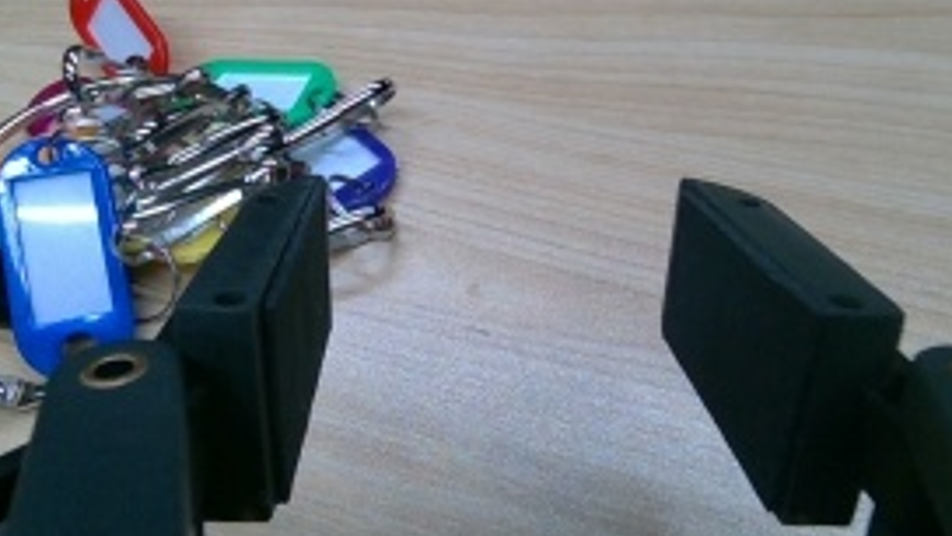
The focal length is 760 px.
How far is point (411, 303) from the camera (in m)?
0.152
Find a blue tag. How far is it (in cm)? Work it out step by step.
Pixel: (68, 289)
Endpoints: (3, 263), (110, 243)
Apparent span = √((110 − 3)² + (263 − 243)²) = 109 px
Physical span ≈ 2.1 cm
Depth = focal length × physical span ÷ apparent span = 760 × 2.1 ÷ 109 = 14.6 cm
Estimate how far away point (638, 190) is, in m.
0.163
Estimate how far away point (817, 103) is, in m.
0.174
